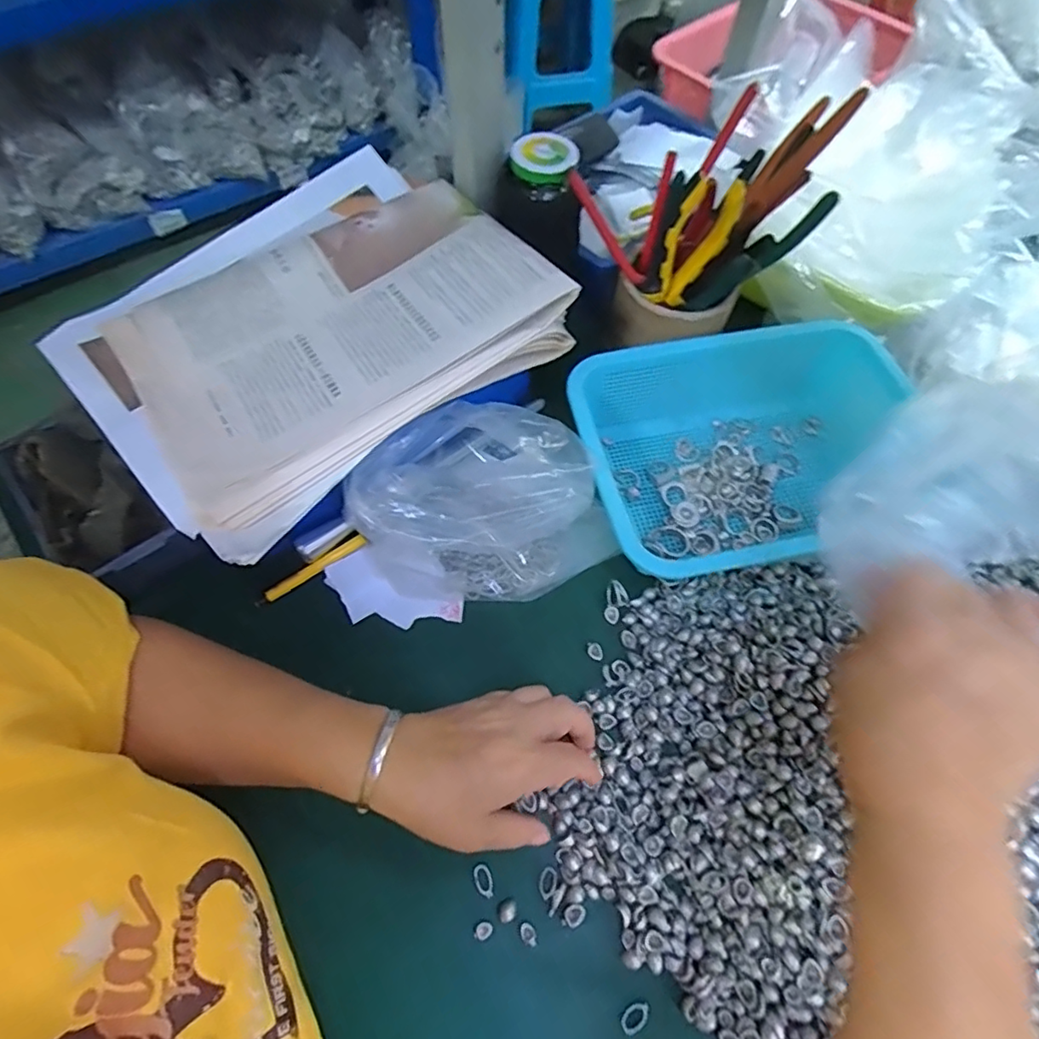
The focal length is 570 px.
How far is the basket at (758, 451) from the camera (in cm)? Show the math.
Opposite edges: (565, 391), (912, 391)
Real size: about 28.6 cm
Size in pixels = 912 - 565 = 347 px
Depth = focal length * real size / size in pixels = 570 * 28.6 / 347 = 47.0 cm
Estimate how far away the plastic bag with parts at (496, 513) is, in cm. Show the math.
Opposite edges: (343, 511), (604, 511)
Real size: about 19.7 cm
Size in pixels = 604 - 343 = 261 px
Depth = focal length * real size / size in pixels = 570 * 19.7 / 261 = 43.0 cm
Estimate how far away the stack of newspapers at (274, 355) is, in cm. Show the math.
Opposite edges: (133, 475), (501, 224)
Real size: about 32.4 cm
Size in pixels = sqrt((501 - 133)^2 + (475 - 224)^2) = 445 px
Depth = focal length * real size / size in pixels = 570 * 32.4 / 445 = 41.5 cm
